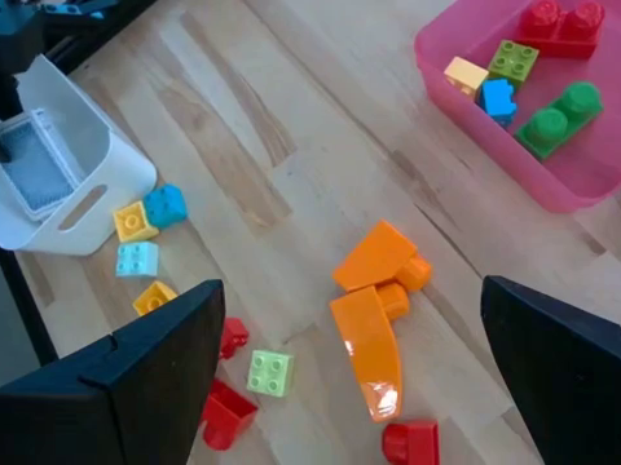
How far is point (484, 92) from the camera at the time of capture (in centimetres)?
33.7

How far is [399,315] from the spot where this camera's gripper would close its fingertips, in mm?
232

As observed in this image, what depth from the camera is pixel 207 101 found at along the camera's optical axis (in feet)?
1.480

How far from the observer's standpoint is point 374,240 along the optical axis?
0.334 m

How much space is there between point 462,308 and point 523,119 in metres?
0.170

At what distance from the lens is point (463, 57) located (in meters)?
0.381

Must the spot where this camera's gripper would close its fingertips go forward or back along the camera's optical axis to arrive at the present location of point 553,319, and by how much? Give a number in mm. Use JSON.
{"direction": "back", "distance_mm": 27}

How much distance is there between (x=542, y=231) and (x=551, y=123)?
0.085m

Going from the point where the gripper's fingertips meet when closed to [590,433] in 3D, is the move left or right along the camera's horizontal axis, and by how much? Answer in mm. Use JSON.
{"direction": "right", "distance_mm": 36}

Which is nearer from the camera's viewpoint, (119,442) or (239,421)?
(119,442)

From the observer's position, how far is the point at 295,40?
0.440 m

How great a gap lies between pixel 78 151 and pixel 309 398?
1.167 ft

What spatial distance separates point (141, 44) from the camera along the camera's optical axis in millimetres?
498

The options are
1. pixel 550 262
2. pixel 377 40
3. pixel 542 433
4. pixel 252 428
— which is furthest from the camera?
pixel 377 40

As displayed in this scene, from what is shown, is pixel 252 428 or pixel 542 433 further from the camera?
pixel 252 428

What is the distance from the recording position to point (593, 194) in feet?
1.071

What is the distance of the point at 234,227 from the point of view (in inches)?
15.96

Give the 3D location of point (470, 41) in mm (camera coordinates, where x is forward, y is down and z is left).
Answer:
(372, -171, -144)

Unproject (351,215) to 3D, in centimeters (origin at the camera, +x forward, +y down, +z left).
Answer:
(37.8, -1.6, -3.7)

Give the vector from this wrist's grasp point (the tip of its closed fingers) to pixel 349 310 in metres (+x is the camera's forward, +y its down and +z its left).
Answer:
(0.218, 0.042, -0.017)

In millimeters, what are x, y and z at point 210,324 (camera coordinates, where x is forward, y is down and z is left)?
(95, 21, 22)

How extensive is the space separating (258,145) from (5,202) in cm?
25.8

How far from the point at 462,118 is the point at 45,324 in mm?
449

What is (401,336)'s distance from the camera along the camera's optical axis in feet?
1.120

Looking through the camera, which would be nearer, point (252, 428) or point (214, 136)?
point (252, 428)

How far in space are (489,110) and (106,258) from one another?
1.271 ft

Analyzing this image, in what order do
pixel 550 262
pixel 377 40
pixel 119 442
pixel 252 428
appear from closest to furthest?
pixel 119 442, pixel 550 262, pixel 252 428, pixel 377 40
